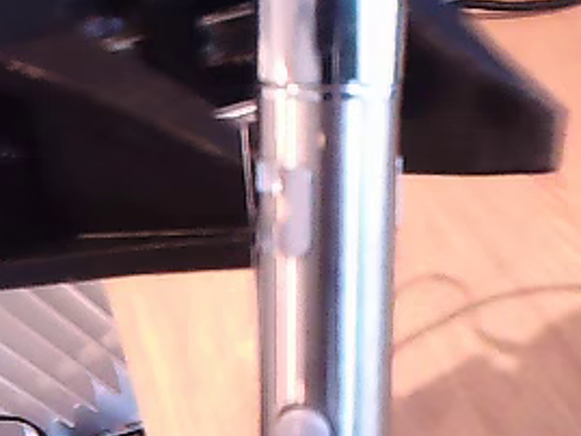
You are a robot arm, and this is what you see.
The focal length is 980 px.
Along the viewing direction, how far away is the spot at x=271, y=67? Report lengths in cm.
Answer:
Roughly 10.2 cm from the viewpoint.
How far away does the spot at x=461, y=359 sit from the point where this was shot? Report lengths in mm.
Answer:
The spot at x=461, y=359 sits about 503 mm away.
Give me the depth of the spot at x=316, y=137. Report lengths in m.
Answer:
About 0.101 m.
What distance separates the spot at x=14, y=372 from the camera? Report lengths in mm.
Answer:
1344 mm.
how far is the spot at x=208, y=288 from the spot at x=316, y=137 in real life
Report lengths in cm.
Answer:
It comes to 51.8 cm.
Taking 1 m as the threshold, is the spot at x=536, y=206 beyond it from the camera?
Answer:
no
